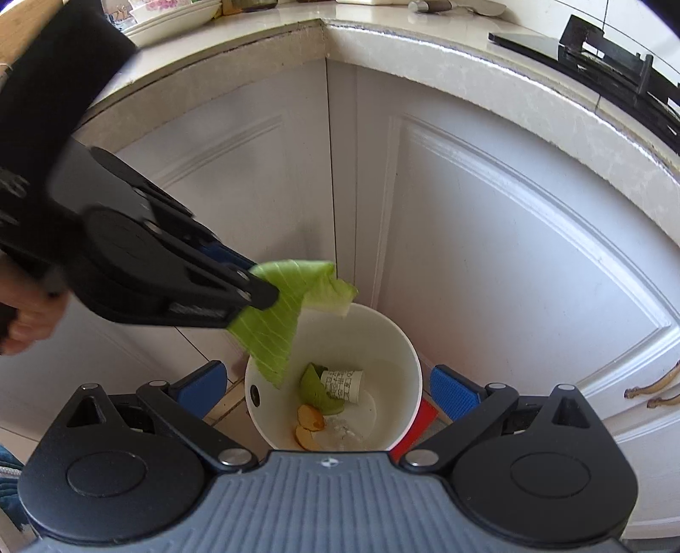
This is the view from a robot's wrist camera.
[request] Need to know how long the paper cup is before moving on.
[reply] Approx. 8.1cm.
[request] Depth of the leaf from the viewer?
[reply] Approx. 21.6cm.
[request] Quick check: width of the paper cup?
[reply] Approx. 5.5cm.
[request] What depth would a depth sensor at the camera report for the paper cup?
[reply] Approx. 59.1cm.
